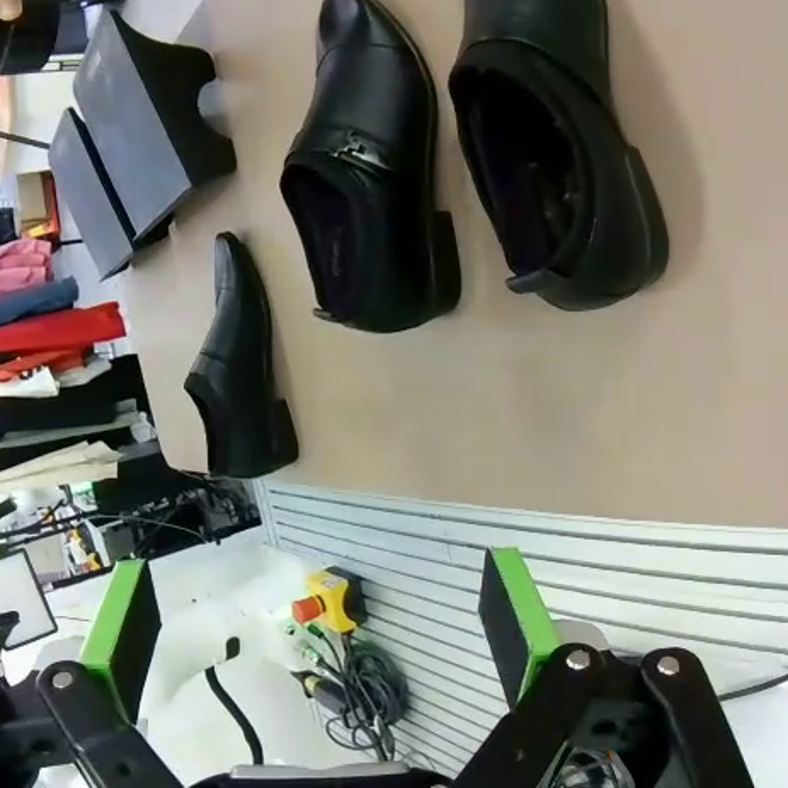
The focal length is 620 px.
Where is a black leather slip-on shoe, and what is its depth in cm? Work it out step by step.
Location: (230, 380)
Edge pixels: (195, 364), (272, 348)
Apparent size = sqrt((272 - 195)**2 + (364 - 348)**2) = 79 px
True size ~ 8.5 cm
Distance = focal length * true size / apparent size = 620 * 8.5 / 79 = 66.7 cm
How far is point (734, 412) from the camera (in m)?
0.271
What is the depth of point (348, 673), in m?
0.944
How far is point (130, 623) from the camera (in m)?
0.120
